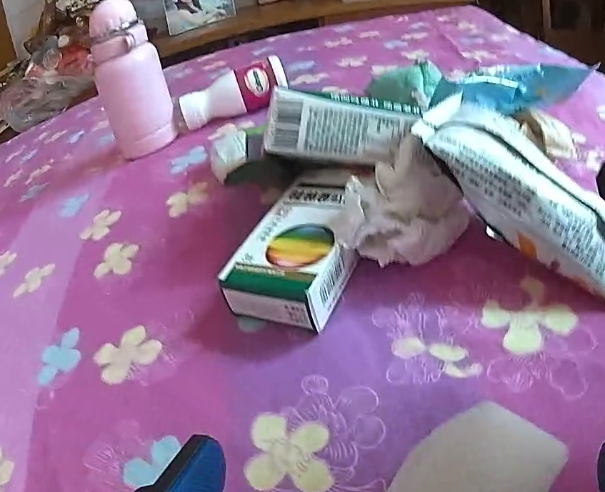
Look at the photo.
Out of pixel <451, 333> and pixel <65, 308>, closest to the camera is pixel <451, 333>.
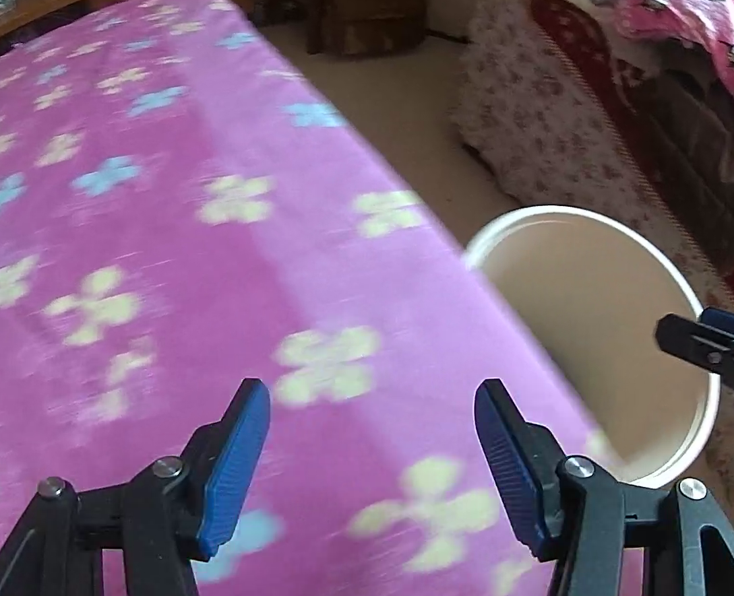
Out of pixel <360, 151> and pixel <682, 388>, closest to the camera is pixel <360, 151>.
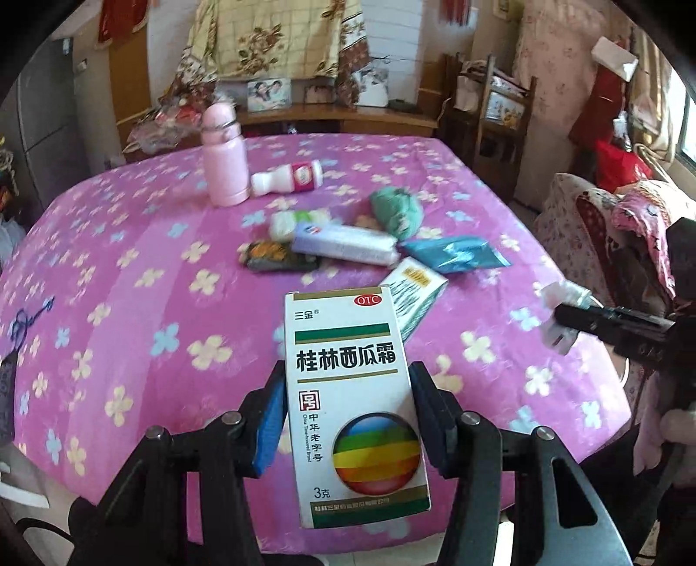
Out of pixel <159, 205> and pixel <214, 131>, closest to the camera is pixel <214, 131>.
